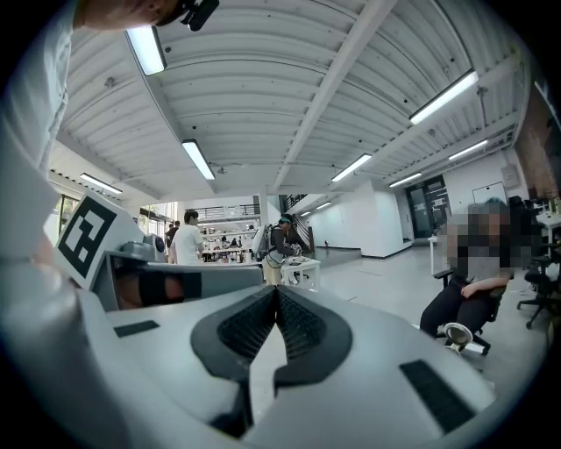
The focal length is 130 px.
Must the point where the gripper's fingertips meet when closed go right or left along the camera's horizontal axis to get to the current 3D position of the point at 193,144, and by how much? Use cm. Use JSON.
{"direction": "left", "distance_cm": 112.7}

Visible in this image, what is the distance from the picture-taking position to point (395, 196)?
4.165 meters

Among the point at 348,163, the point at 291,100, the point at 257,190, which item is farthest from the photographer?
the point at 257,190

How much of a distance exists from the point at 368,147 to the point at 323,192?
90.79 inches

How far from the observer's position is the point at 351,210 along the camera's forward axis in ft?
16.372

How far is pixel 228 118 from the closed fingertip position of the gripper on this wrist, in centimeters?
218.4

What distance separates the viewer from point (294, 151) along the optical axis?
2245 mm

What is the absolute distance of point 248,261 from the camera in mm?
3317

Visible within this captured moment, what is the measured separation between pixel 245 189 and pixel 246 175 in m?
0.707

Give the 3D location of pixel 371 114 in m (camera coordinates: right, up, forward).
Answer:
(1.466, 1.705, 1.485)

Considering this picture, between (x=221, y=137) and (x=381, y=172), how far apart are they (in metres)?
4.638

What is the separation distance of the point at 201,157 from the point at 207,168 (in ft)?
1.176

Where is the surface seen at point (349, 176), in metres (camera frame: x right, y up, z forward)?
(2.161, 1.380, 3.655)

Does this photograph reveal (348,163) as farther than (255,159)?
Yes

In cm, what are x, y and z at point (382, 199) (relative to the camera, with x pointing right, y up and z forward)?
(373.1, 79.4, 399.5)

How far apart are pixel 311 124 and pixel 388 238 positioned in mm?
4520

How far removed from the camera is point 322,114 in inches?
63.03

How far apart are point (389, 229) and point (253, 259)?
4.700 metres

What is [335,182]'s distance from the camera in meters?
4.229

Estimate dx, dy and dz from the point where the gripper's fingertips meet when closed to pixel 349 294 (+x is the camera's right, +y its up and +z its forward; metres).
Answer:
(1.292, -1.278, 1.955)

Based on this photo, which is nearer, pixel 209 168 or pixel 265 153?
pixel 209 168

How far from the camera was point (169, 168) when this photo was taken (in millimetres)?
2282

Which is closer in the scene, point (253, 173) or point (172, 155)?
point (172, 155)

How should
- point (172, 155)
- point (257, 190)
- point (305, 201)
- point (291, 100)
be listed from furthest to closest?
point (305, 201), point (257, 190), point (172, 155), point (291, 100)

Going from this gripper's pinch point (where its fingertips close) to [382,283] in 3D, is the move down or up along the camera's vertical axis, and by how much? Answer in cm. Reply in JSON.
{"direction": "down", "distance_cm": 119.2}

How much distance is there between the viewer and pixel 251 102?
132.1cm

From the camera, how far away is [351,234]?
16.563ft
